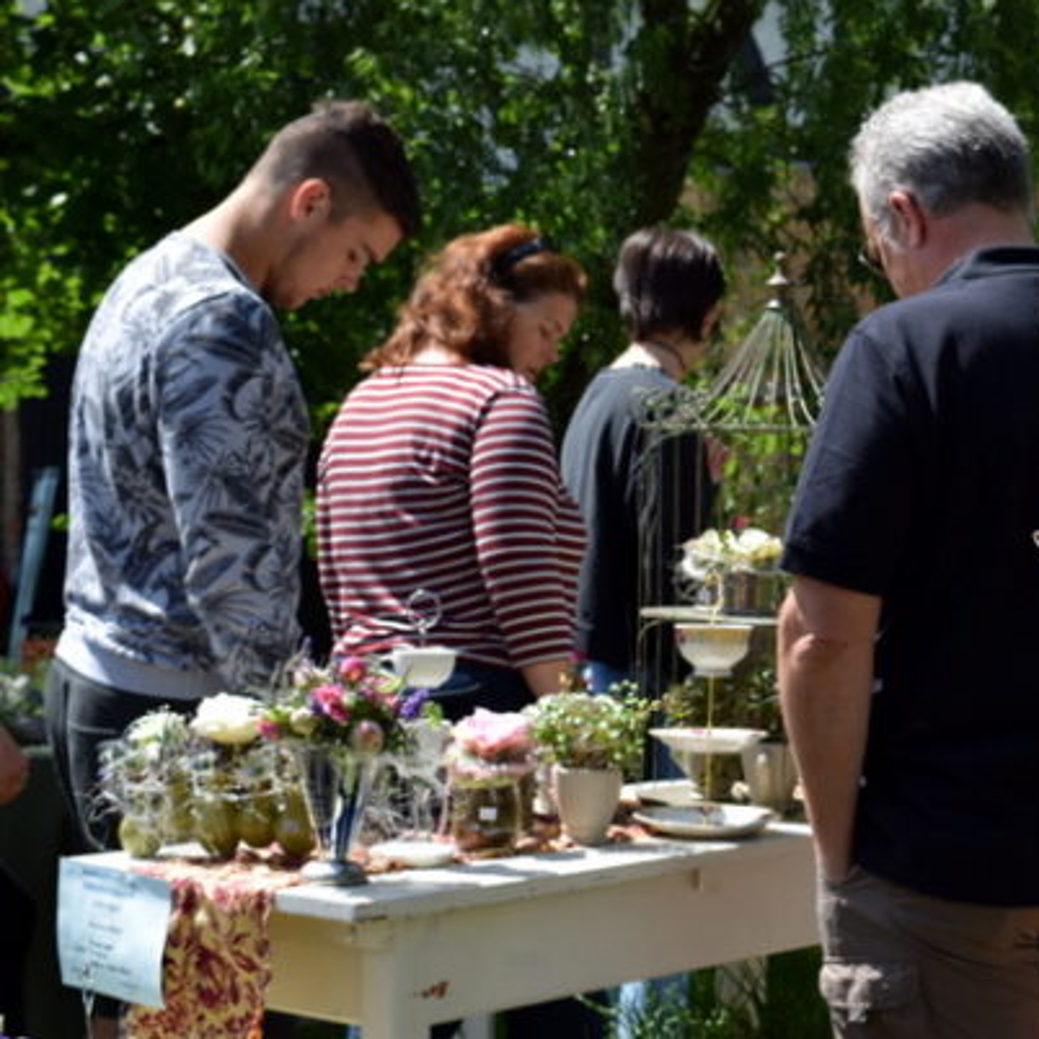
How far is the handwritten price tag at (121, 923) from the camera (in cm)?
543.2
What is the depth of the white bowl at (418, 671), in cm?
583.1
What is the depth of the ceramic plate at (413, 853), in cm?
571.2
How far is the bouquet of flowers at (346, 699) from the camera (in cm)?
534.6
